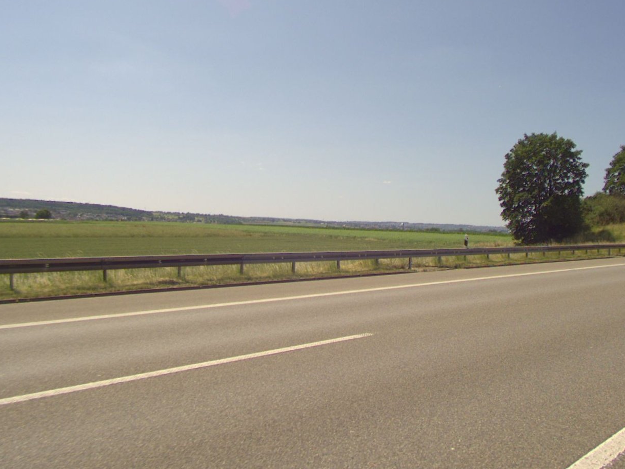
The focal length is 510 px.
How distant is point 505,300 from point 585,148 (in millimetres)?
55800

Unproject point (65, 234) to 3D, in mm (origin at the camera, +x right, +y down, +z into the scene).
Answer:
(-30796, 48, 62896)

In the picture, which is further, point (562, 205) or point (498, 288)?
point (562, 205)

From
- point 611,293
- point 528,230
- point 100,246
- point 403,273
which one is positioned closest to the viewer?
point 611,293

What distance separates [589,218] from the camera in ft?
207

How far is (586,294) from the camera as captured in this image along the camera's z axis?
12.4 m

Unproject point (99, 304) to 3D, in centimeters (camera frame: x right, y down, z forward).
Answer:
(-428, 135, 1015)

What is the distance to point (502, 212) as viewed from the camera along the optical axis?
6469 cm

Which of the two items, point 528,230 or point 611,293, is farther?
point 528,230

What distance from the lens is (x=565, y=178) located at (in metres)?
57.8

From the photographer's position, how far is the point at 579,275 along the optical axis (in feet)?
57.9

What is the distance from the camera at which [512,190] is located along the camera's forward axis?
60.5 m

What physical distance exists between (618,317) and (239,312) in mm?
6706

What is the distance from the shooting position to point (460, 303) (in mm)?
10717

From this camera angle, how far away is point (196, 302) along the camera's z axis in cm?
1044

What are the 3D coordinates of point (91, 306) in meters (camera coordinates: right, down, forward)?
(-4.31, 1.35, 9.85)

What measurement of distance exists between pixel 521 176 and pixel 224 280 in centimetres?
5479

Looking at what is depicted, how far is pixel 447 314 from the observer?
9.24 meters

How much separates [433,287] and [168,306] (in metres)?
7.03

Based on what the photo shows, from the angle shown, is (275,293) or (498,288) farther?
(498,288)

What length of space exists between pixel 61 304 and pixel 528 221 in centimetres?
5760

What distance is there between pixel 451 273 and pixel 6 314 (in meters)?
14.0

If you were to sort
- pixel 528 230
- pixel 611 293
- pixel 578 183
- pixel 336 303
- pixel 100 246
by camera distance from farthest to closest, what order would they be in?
pixel 528 230 → pixel 578 183 → pixel 100 246 → pixel 611 293 → pixel 336 303
